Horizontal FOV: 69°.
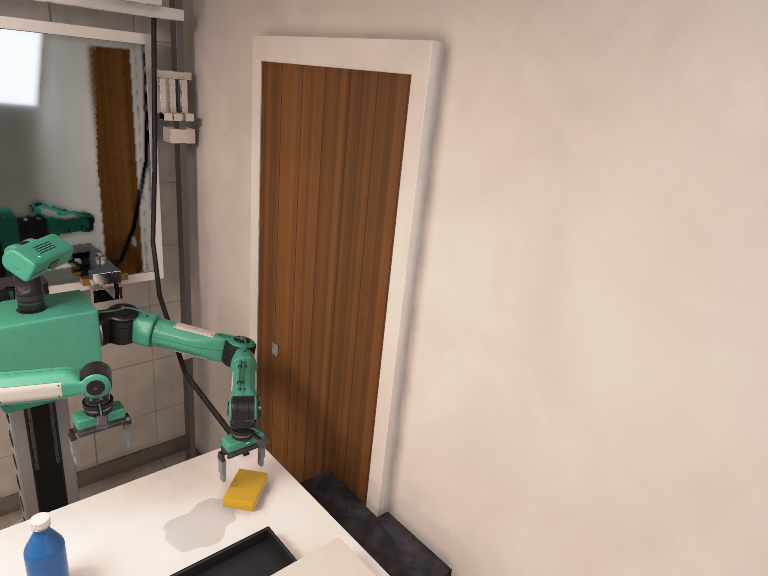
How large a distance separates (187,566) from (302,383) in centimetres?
77.0

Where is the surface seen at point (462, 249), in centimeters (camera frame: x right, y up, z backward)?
(20.0, 9.8, -141.1)

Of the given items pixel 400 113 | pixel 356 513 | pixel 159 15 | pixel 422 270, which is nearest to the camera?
pixel 400 113

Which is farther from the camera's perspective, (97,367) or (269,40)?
(269,40)

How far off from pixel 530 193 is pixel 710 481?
67.1 cm

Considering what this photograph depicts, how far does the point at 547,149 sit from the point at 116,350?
2.292 meters

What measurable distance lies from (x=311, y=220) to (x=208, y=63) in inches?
37.41

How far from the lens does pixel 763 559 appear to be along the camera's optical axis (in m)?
0.999

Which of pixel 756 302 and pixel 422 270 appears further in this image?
pixel 422 270

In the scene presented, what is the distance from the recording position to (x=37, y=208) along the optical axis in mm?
2160

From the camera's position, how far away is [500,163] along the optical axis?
1.281m

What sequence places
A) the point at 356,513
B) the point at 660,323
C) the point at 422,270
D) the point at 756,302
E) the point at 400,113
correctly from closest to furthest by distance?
1. the point at 756,302
2. the point at 660,323
3. the point at 400,113
4. the point at 422,270
5. the point at 356,513

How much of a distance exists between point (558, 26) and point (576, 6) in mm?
48

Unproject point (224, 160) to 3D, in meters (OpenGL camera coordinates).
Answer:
(-0.662, 0.529, -2.302)

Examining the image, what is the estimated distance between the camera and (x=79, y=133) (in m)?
2.171

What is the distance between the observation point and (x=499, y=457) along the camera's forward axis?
56.47 inches

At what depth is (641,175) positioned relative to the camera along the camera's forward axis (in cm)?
104.8

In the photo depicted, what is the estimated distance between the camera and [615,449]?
1183mm

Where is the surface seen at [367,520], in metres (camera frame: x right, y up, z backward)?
(-0.054, -0.754, -1.800)

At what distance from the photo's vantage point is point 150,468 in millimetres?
2944

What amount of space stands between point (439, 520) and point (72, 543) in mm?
990

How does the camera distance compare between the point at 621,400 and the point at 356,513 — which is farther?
the point at 356,513

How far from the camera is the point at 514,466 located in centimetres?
140.2
